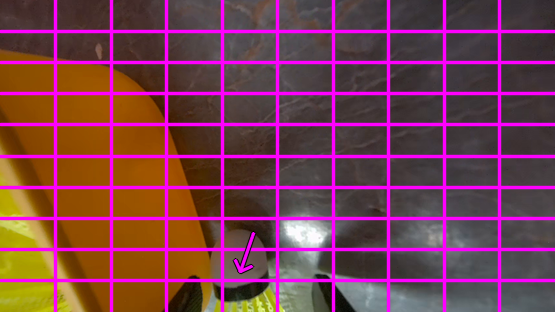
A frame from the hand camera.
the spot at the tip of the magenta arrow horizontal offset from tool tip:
0.7 cm left.
